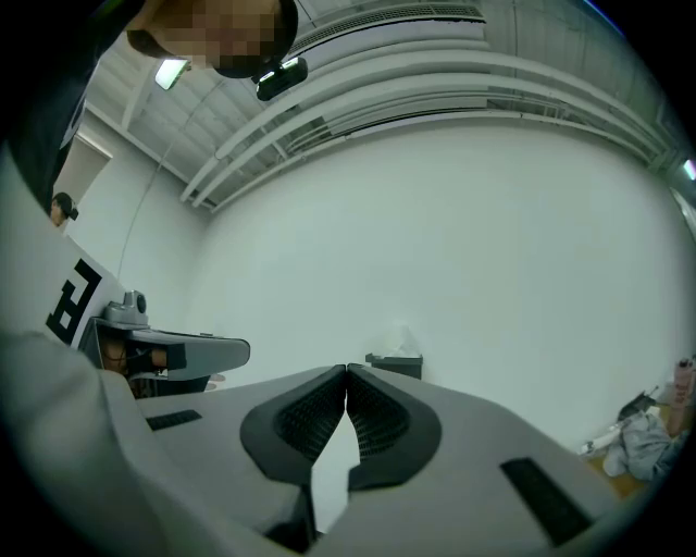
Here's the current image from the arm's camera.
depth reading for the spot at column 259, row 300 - 85 cm
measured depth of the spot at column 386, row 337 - 54 cm
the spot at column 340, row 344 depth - 59 cm
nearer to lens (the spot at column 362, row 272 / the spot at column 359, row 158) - The spot at column 362, row 272
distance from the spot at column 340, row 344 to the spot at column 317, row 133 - 153 cm
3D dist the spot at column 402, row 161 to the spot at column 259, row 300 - 114 cm
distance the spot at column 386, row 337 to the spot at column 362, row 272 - 27 cm
